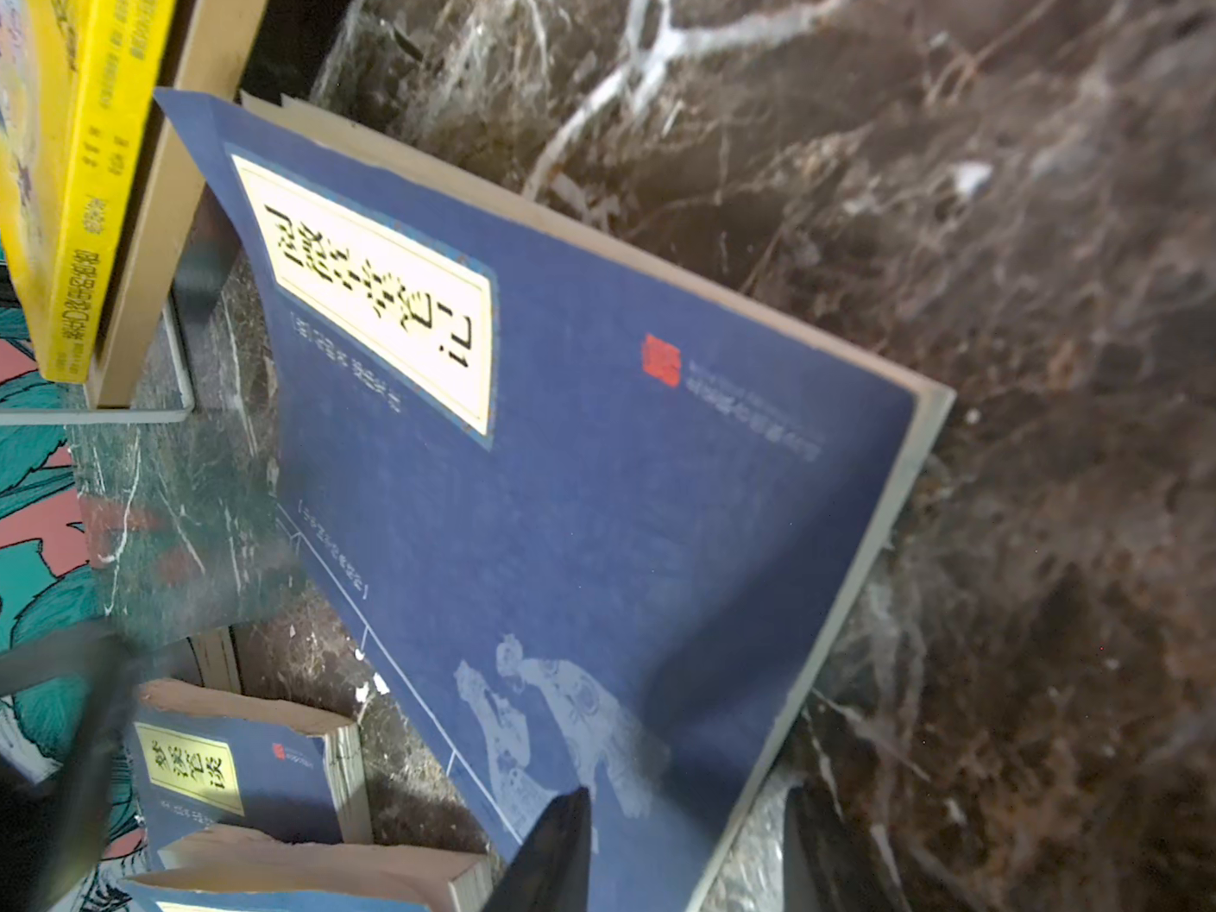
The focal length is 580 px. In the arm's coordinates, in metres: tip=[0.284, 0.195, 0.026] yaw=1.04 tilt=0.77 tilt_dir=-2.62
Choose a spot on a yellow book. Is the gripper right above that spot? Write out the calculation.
Yellow book: at (55, 22)
Spot straight below the gripper: (697, 803)
Gap right in the picture ≈ -0.174 m
Gap up in the picture ≈ 0.158 m
Picture right, in the arm's axes = (cos(yaw), sin(yaw)) = (cos(1.04), sin(1.04)) = (0.506, 0.862)
Picture up, in the arm's axes = (-sin(yaw), cos(yaw)) = (-0.862, 0.506)
Move = gap right × picture right + gap up × picture up = -0.174 × (0.506, 0.862) + 0.158 × (-0.862, 0.506) = (-0.224, -0.070) m
New position = tip + move = (0.284, 0.195) + (-0.224, -0.070) = (0.060, 0.125) m
Distance to move = √((-0.224)² + (-0.070)²) = 0.235 m
Lined up (within 0.02 m)? 0.235 ≥ 0.02, so no
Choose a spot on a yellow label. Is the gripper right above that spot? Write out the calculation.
Yellow label: at (394, 292)
Spot straight below the gripper: (697, 803)
Gap right in the picture ≈ -0.073 m
Gap up in the picture ≈ 0.086 m
Picture right, in the arm's axes = (cos(yaw), sin(yaw)) = (cos(1.04), sin(1.04)) = (0.506, 0.862)
Picture up, in the arm's axes = (-sin(yaw), cos(yaw)) = (-0.862, 0.506)
Move = gap right × picture right + gap up × picture up = -0.073 × (0.506, 0.862) + 0.086 × (-0.862, 0.506) = (-0.111, -0.019) m
New position = tip + move = (0.284, 0.195) + (-0.111, -0.019) = (0.173, 0.176) m
Distance to move = √((-0.111)² + (-0.019)²) = 0.113 m
Lined up (within 0.02 m)? 0.113 ≥ 0.02, so no
